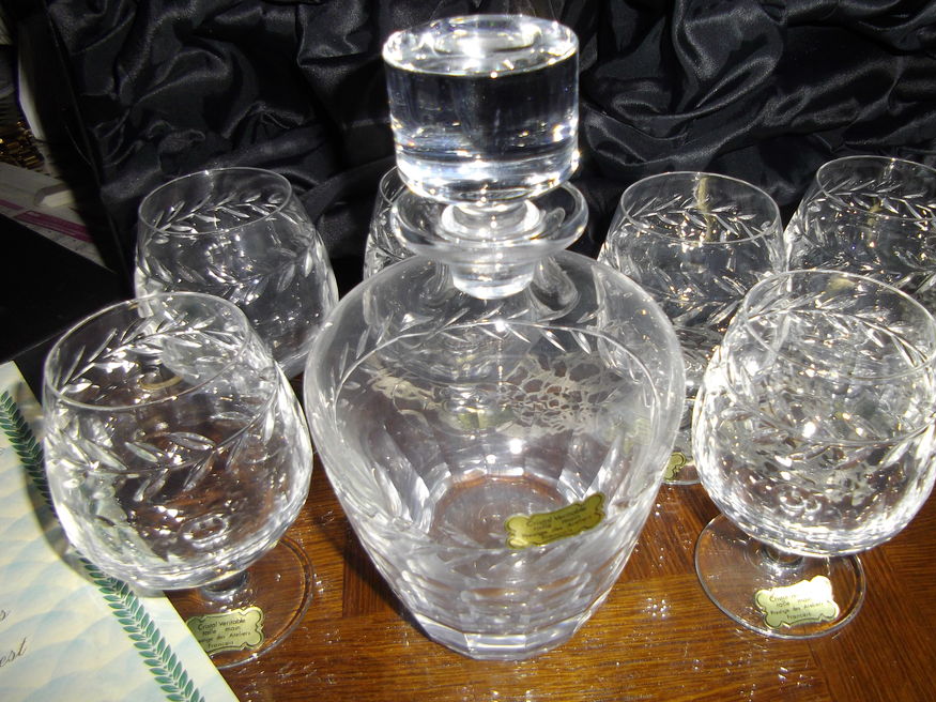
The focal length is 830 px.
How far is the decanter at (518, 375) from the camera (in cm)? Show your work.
Edges: (384, 42), (580, 628)
Physical size ~ 20.5 cm
Size in pixels = sqrt((580 - 384)**2 + (628 - 42)**2) = 618 px
Distance = focal length * physical size / size in pixels = 830 * 20.5 / 618 = 27.5 cm
